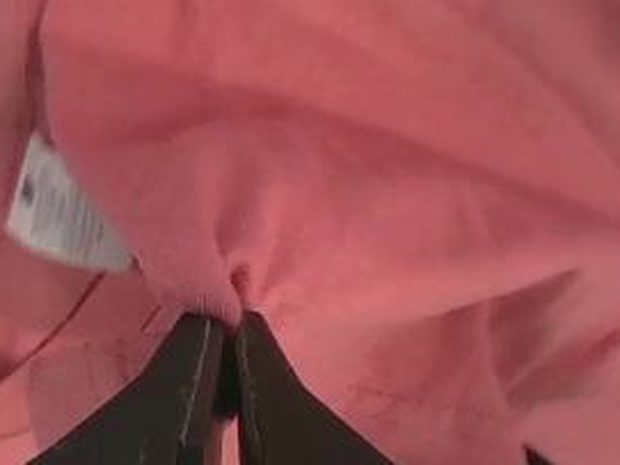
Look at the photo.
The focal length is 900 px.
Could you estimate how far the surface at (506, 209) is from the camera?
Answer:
Measured from the camera, the surface at (506, 209) is 23.4 cm away.
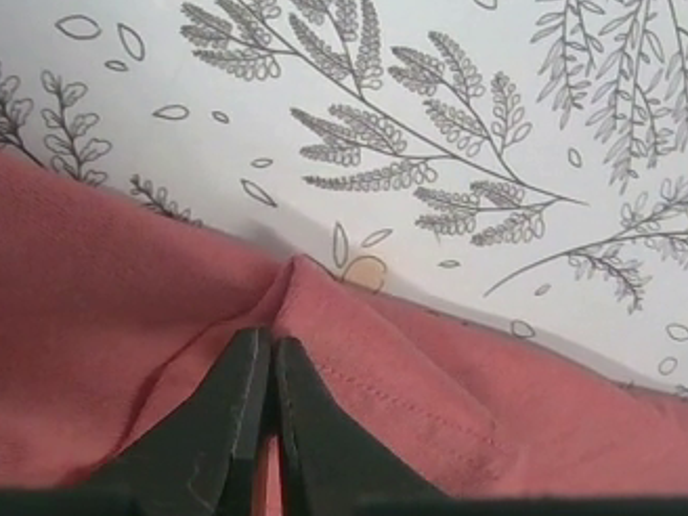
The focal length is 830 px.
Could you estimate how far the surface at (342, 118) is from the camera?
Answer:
Measured from the camera, the surface at (342, 118) is 15.6 cm away.
